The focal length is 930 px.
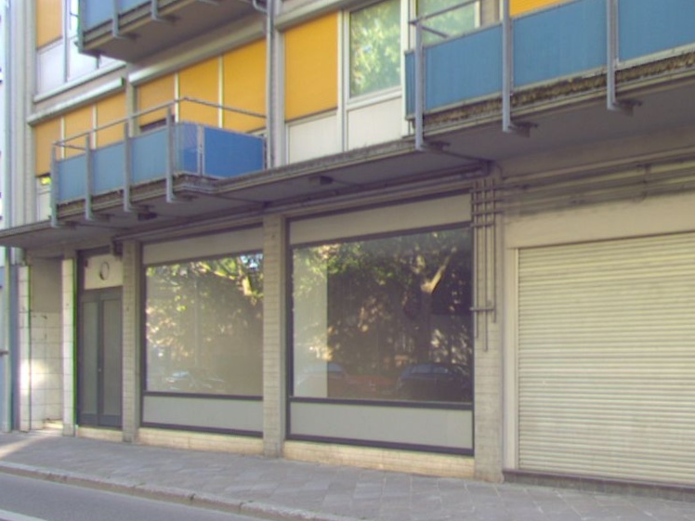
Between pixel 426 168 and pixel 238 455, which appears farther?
pixel 238 455

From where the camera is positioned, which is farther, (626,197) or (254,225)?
(254,225)

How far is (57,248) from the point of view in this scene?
1849 cm

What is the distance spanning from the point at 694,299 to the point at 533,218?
84.4 inches

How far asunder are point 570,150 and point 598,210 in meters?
0.69

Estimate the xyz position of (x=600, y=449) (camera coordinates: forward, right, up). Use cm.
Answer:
(930, 263, -190)

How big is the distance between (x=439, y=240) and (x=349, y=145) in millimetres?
1722

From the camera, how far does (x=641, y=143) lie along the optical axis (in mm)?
9128

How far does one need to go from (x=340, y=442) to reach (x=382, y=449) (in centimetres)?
82

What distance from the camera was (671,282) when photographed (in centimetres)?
884

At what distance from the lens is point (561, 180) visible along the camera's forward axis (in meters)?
9.87

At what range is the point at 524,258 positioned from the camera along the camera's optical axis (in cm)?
1022

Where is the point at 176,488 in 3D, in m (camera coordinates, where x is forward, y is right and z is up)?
(11.08, -2.00, -2.63)

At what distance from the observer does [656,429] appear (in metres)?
8.86

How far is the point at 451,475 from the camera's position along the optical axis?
10.7m

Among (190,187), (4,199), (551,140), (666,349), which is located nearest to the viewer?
(666,349)

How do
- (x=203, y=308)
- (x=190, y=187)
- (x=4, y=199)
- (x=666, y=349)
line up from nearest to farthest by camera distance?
(x=666, y=349)
(x=190, y=187)
(x=203, y=308)
(x=4, y=199)

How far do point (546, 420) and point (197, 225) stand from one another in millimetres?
7020

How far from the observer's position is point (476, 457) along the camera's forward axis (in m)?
10.4

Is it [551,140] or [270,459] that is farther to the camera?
[270,459]

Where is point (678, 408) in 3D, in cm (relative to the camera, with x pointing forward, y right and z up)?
(863, 322, -139)

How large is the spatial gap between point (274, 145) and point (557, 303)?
5.34 m

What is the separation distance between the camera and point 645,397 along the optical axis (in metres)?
8.94
